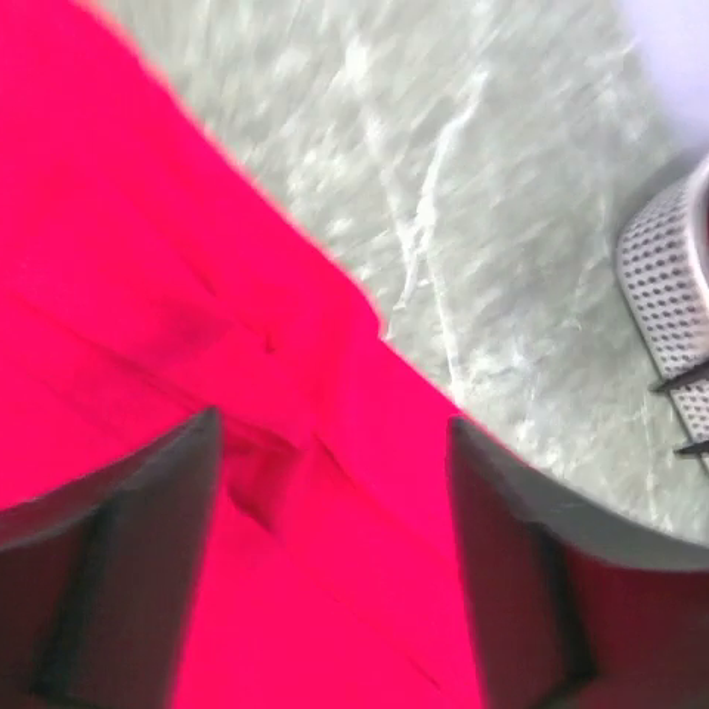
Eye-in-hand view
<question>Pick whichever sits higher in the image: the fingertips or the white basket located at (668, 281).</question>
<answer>the white basket located at (668, 281)</answer>
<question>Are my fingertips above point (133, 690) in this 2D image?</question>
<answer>yes</answer>
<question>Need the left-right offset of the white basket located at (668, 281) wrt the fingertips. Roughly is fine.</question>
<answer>11 inches to the right</answer>
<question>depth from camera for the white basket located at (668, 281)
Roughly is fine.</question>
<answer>19 inches</answer>
